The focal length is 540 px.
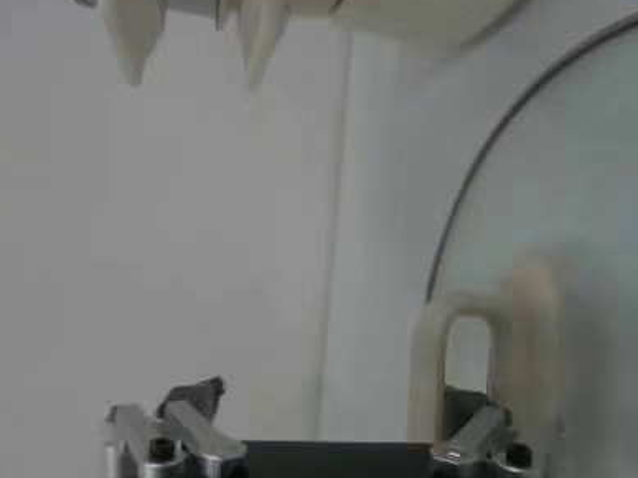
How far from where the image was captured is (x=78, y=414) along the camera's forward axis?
0.546 m

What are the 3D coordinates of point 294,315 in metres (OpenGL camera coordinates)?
(-0.027, -0.083, -0.580)

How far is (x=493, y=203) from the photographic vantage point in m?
0.296

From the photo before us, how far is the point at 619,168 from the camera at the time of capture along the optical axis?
0.702 ft

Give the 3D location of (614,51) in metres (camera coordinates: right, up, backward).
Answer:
(0.118, 0.074, -0.221)

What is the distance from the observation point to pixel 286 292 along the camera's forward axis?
0.578 metres

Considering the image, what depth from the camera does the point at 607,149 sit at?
221mm

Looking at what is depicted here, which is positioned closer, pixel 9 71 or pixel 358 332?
pixel 358 332

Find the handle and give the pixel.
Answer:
[500, 333]

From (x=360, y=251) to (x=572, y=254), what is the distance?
0.273 m

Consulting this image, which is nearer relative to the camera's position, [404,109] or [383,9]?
[383,9]

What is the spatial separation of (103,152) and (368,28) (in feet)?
1.212

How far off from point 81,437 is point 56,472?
4.4cm

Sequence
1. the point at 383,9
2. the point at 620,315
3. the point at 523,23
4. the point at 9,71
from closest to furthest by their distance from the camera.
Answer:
the point at 620,315
the point at 383,9
the point at 523,23
the point at 9,71

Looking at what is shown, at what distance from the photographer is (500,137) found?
0.295m

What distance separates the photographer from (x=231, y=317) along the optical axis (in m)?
0.569

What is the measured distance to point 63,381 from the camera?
544mm

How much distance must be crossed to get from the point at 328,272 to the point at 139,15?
400 millimetres
